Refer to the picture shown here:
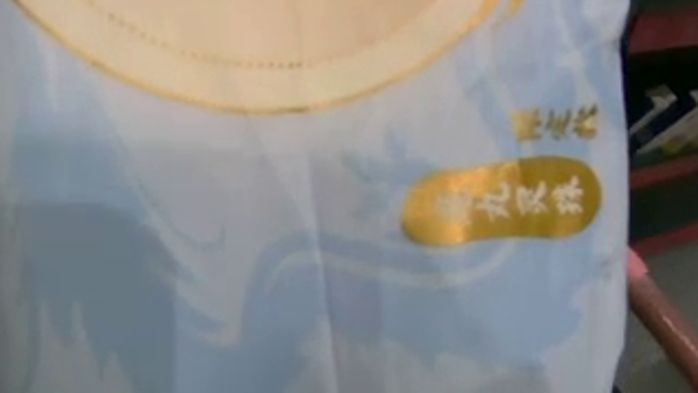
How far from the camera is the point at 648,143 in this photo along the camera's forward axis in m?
1.266

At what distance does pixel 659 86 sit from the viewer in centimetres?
124.7

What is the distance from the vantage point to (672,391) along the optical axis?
1.705 meters

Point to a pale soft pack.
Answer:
(273,312)

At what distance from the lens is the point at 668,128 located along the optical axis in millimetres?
1255
